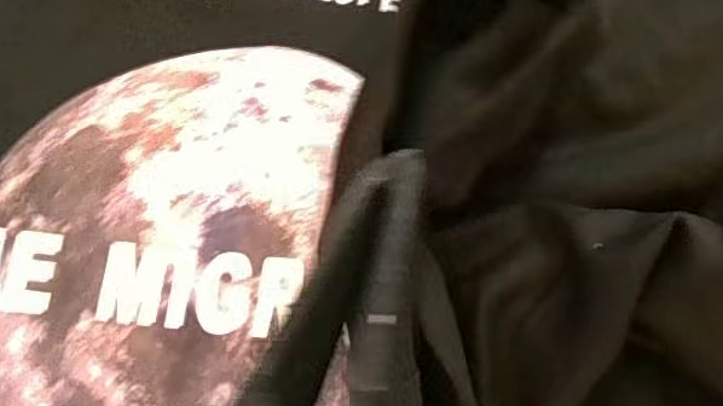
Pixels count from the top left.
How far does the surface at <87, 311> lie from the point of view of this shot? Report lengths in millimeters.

204 millimeters

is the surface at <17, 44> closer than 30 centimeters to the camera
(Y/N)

Y

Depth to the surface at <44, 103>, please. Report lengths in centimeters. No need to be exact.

22 centimeters

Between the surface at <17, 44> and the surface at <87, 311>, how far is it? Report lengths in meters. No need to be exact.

0.07 meters

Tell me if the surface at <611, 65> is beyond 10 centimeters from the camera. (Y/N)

Y

